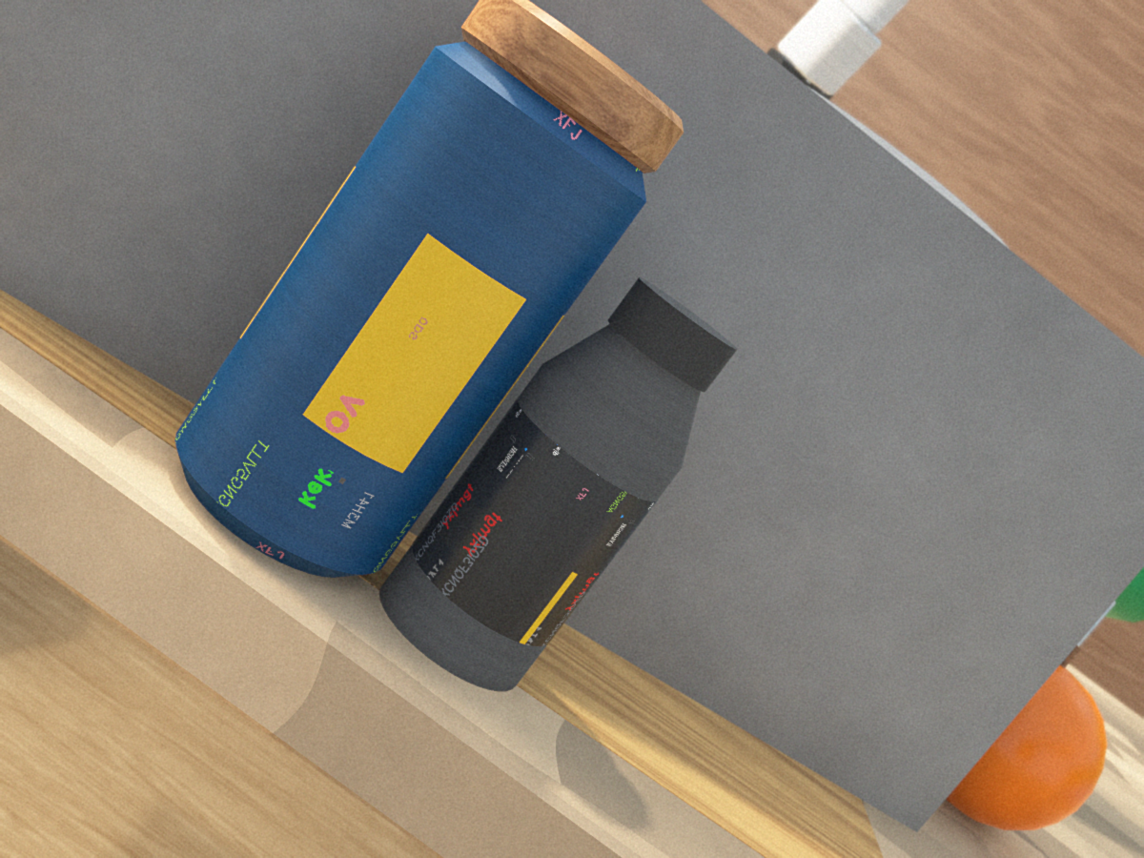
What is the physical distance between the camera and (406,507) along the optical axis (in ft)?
1.04

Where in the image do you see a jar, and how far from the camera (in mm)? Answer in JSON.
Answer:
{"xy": [424, 291], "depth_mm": 292}

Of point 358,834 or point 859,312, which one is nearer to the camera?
point 859,312

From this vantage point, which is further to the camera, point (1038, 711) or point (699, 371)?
point (1038, 711)

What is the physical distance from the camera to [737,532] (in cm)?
40.7

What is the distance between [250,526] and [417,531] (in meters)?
0.09

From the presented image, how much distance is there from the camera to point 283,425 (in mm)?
300

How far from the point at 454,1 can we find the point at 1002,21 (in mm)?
2771

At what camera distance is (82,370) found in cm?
33.8

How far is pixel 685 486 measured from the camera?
40.0cm

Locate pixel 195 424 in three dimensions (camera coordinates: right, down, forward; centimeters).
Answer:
(-9.0, -0.1, 31.4)

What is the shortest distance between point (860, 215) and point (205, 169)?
0.600 feet

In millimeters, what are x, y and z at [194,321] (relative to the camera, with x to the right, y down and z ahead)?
(-103, -29, 361)

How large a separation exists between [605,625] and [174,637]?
14.9 cm

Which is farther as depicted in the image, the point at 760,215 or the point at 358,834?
the point at 358,834

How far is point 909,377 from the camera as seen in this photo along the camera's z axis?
0.40m

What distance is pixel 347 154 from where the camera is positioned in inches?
13.90

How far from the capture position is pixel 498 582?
0.32 meters
